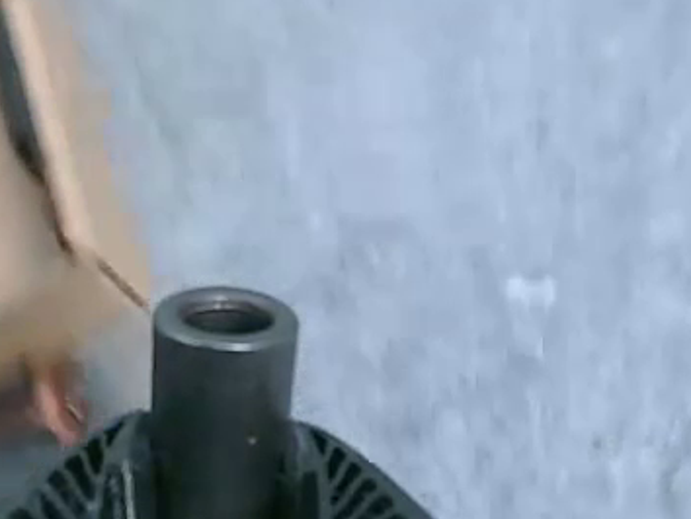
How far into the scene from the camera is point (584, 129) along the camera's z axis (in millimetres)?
238

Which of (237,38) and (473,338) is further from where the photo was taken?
(237,38)

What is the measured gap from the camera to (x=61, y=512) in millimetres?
99

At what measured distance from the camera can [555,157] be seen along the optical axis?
0.236m

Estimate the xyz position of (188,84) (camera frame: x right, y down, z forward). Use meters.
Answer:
(-0.046, -0.052, 0.258)

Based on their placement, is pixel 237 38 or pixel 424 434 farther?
pixel 237 38

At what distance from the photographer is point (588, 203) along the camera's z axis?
0.230 m

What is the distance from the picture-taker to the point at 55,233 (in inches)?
9.59

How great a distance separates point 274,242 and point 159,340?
0.126m

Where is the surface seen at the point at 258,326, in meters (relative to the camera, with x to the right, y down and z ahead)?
(-0.012, 0.009, 0.123)

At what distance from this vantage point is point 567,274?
0.737ft

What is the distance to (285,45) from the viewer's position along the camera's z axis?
0.258 meters

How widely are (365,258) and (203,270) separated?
0.044 metres

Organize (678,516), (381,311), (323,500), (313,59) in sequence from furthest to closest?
1. (313,59)
2. (381,311)
3. (678,516)
4. (323,500)

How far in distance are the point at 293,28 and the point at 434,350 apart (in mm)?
105

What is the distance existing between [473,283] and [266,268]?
0.178 ft

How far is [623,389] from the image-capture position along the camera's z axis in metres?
0.213
